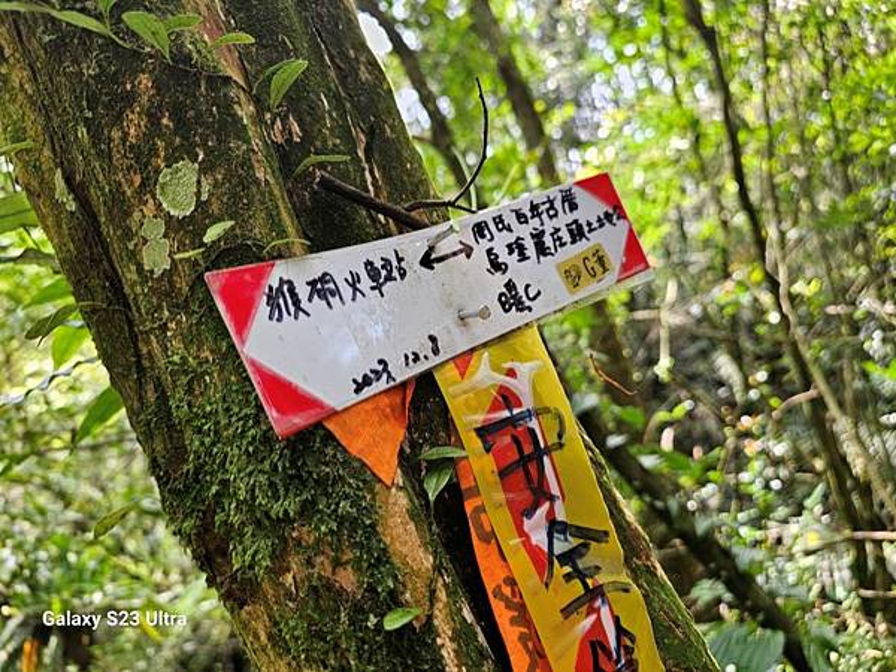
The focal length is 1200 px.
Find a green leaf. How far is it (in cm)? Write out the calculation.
Location: (99, 412)
Edges: (75, 442), (117, 393)
Size in the image = sqrt((117 - 75)**2 + (442 - 393)**2) = 65 px
True size ~ 5.7 cm
Depth = focal length * true size / size in the image = 1200 * 5.7 / 65 = 105.2 cm
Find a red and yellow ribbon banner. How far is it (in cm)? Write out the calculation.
Location: (544, 514)
Edges: (484, 347), (598, 669)
Size in the image = sqrt((598 - 484)**2 + (669 - 347)**2) = 342 px
True size ~ 24.7 cm
Depth = focal length * true size / size in the image = 1200 * 24.7 / 342 = 86.7 cm
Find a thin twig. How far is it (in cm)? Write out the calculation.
Location: (469, 179)
Edges: (441, 206), (481, 82)
Size in the image = sqrt((481 - 441)**2 + (206 - 82)**2) = 130 px
True size ~ 9.7 cm
Depth = focal length * true size / size in the image = 1200 * 9.7 / 130 = 89.5 cm
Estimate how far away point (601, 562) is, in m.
0.875
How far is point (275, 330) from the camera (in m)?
0.799
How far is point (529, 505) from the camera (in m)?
0.866
